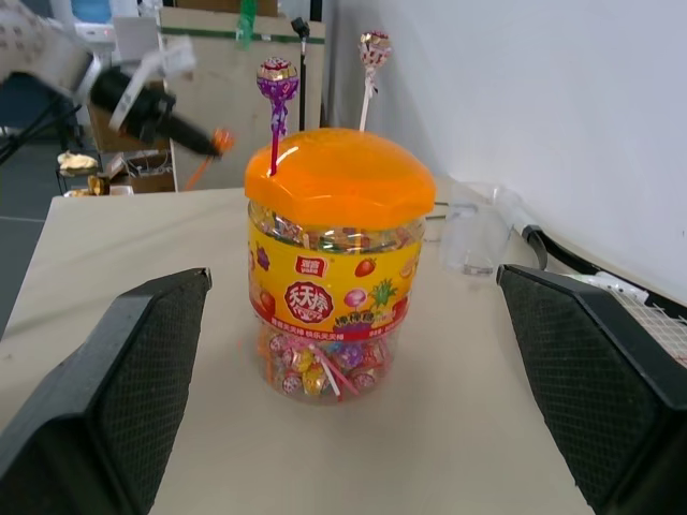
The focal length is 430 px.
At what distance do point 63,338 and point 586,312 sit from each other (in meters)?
0.441

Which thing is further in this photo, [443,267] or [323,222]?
[443,267]

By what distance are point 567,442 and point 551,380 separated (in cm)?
1.1

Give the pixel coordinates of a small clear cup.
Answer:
[469,230]

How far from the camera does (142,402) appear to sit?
6.5cm

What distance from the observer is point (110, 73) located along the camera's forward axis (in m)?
0.399

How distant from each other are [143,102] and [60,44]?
0.271ft

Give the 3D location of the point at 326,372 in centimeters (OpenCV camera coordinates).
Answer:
(-0.7, 9.4, 33.4)

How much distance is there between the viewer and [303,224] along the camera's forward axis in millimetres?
268

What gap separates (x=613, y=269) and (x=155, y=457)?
677 mm

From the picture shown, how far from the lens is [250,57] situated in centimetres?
99.9

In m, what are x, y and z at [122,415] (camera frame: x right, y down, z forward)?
(-0.031, 0.024, 0.061)

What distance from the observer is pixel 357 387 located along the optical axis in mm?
346

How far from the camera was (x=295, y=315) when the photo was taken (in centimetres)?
30.3

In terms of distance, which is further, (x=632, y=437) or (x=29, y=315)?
(x=29, y=315)

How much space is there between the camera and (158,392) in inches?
2.78

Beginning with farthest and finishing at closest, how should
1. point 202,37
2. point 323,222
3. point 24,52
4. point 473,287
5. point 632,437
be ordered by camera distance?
point 202,37
point 473,287
point 24,52
point 323,222
point 632,437

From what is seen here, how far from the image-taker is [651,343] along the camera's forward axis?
63 mm
